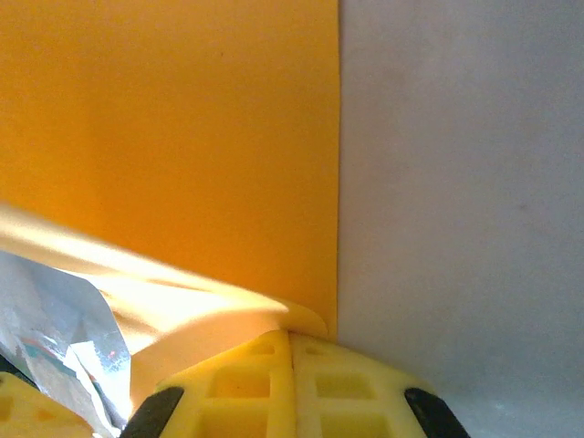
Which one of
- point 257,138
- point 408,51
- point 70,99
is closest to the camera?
point 408,51

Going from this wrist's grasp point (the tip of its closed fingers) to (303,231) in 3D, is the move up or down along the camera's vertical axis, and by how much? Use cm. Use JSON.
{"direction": "up", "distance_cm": 3.1}

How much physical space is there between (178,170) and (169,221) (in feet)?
0.054

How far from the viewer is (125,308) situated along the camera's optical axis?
132 millimetres

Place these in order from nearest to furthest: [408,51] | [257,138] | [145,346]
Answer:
[408,51]
[257,138]
[145,346]

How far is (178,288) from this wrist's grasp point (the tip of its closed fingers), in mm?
39

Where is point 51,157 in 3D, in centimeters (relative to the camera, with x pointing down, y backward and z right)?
(-1.9, -11.1, -7.4)

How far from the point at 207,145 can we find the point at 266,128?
0.017 meters

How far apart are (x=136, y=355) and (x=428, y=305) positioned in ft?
0.432

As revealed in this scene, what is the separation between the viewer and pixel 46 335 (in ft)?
0.757

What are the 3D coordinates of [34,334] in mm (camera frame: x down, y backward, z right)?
(80, -246, -178)

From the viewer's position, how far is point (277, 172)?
6.7cm

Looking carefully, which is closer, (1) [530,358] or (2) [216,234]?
(1) [530,358]

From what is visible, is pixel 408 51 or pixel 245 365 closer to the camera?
pixel 408 51

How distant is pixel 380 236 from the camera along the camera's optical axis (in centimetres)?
6.1

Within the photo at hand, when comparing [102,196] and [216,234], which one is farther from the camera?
[102,196]

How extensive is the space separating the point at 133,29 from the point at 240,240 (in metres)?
0.049

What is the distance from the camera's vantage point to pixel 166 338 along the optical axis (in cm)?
12.6

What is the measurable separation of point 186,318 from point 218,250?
1.47 inches

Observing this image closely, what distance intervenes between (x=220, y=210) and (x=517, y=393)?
67 millimetres

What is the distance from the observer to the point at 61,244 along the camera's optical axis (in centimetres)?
13.0

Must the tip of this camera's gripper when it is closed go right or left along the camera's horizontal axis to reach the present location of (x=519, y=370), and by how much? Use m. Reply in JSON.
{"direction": "right", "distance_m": 0.037}

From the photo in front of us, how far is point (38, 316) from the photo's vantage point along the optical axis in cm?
22.2

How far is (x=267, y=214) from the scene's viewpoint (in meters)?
0.074

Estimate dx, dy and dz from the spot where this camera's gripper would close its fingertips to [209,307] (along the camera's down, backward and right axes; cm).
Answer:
(-0.8, -0.8, -2.4)

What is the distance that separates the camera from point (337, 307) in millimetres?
75

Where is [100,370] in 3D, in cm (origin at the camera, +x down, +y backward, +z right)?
(8.9, -20.9, -11.1)
